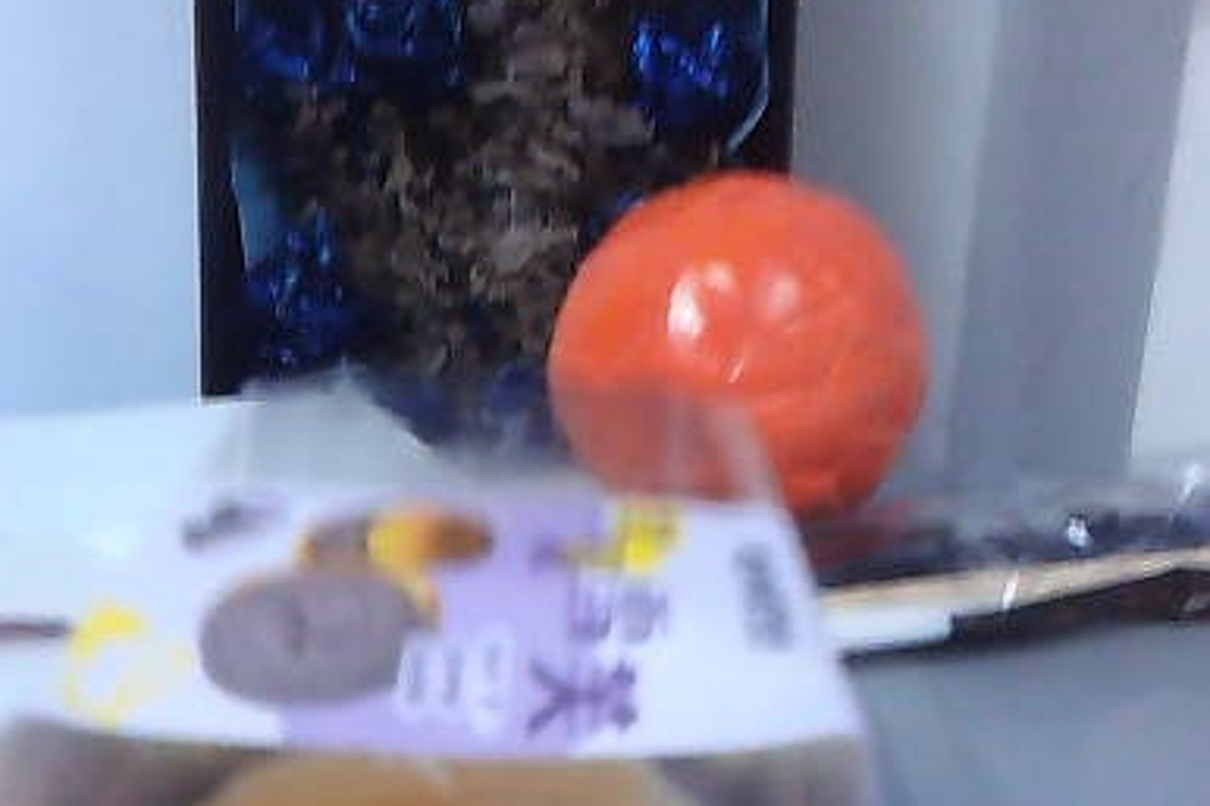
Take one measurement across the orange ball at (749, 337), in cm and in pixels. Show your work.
Real size ≈ 7.3 cm
Opposite edges: (562, 310), (925, 363)
Size in the image = √((925 - 562)² + (363 - 310)²) = 367 px
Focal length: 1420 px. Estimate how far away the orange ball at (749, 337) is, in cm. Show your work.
Distance = focal length · real size / size in the image = 1420 · 7.3 / 367 = 28.2 cm
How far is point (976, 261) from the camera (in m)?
0.643
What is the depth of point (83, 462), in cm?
33.8
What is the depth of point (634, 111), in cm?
53.5
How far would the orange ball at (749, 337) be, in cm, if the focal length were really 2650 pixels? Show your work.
Distance = focal length · real size / size in the image = 2650 · 7.3 / 367 = 52.7 cm
